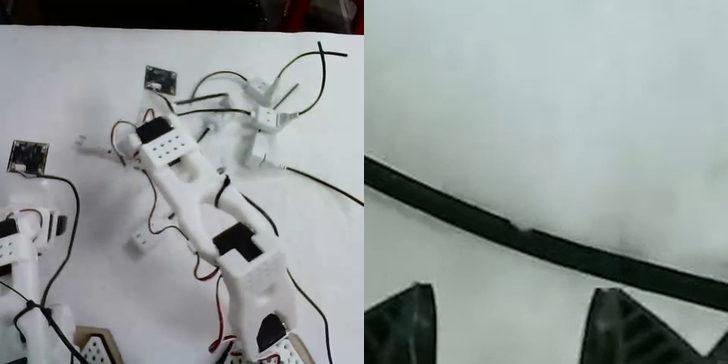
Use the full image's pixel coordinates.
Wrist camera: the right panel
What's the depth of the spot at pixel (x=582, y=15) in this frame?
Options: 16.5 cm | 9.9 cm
16.5 cm
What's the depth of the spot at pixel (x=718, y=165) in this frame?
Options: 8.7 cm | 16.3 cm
16.3 cm
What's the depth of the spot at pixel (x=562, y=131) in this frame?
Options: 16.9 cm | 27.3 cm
16.9 cm
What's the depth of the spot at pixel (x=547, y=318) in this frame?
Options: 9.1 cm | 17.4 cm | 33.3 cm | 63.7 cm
17.4 cm
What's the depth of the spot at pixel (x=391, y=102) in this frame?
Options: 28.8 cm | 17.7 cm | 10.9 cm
17.7 cm
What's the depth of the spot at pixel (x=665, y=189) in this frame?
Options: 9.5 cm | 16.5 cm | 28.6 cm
16.5 cm
